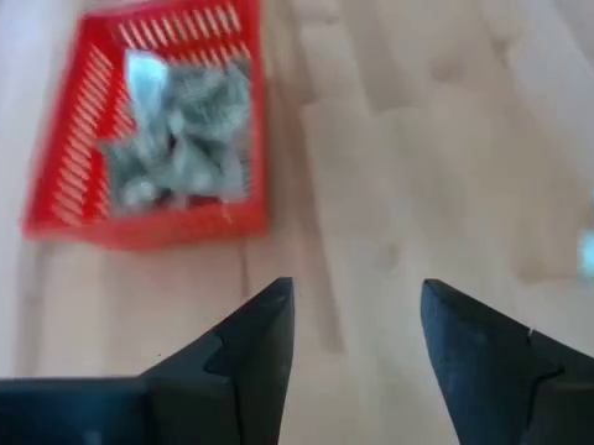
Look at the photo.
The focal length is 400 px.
Measured from the fingertips, the red basket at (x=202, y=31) is 9 inches away.
